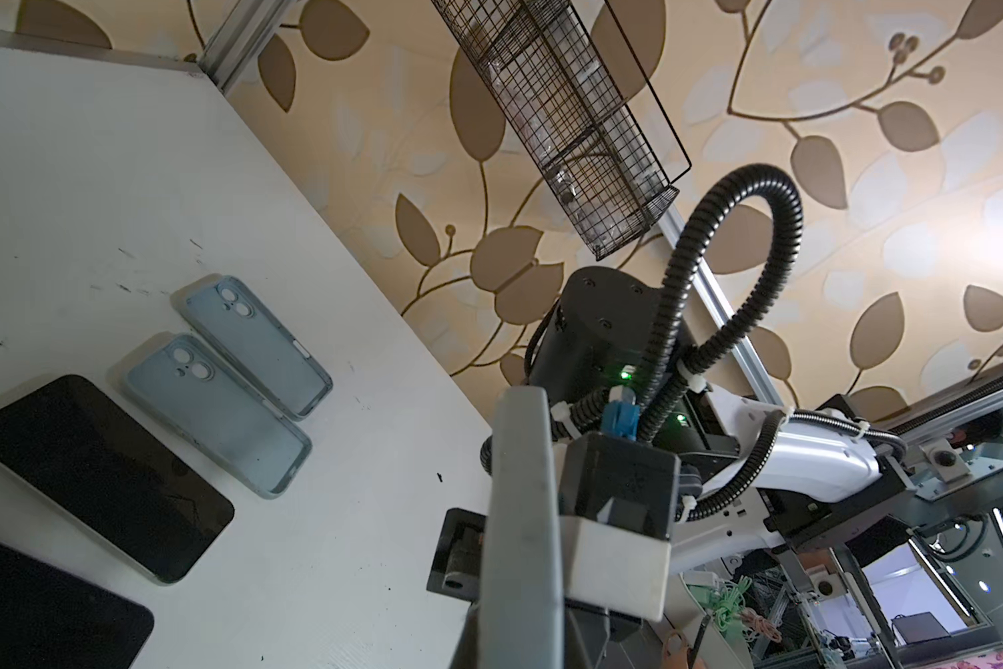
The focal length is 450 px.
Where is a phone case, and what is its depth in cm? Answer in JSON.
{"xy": [189, 390], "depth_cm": 38.1}
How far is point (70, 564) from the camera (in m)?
0.275
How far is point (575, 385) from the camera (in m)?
0.218
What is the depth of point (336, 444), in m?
0.484
